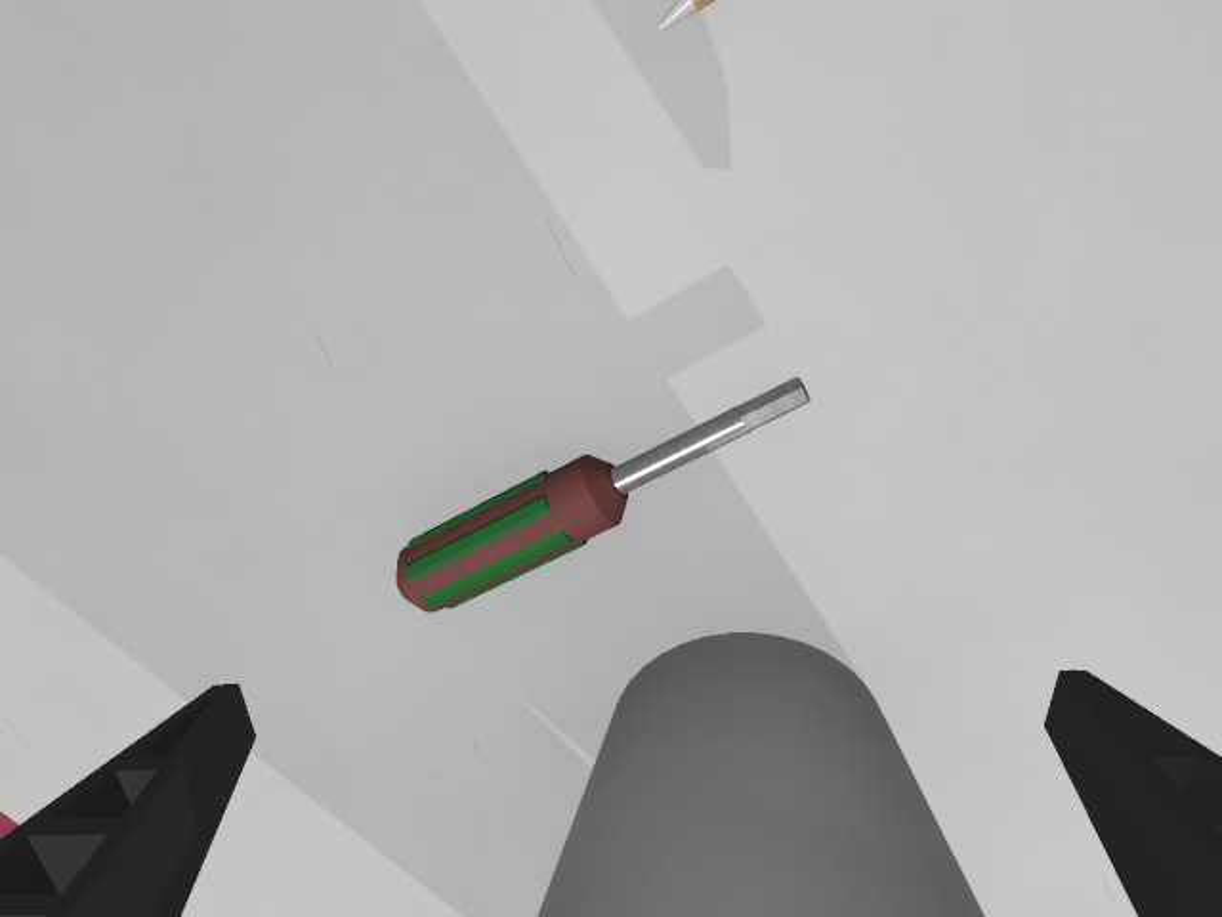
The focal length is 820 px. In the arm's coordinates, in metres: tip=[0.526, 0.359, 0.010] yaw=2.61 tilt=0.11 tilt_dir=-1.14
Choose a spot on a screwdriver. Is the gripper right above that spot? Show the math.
Screwdriver: at (558, 511)
Going straight down, the gripper lands at: (660, 545)
Offset right in the picture ≈ -0.016 m
Offset up in the picture ≈ 0.013 m
Picture right, in the arm's axes = (cos(yaw), sin(yaw)) = (cos(2.61), sin(2.61)) = (-0.862, 0.507)
Picture up, in the arm's axes = (-sin(yaw), cos(yaw)) = (-0.507, -0.862)
Move = offset right * picture right + offset up * picture up = -0.016 * (-0.862, 0.507) + 0.013 * (-0.507, -0.862) = (0.007, -0.019) m
Goal = tip + move = (0.526, 0.359) + (0.007, -0.019) = (0.533, 0.340) m
Distance to move = sqrt(0.007^2 + (-0.019)^2) = 0.02025 m
Lined up (within 0.02 m)? 0.02025 >= 0.02, so no
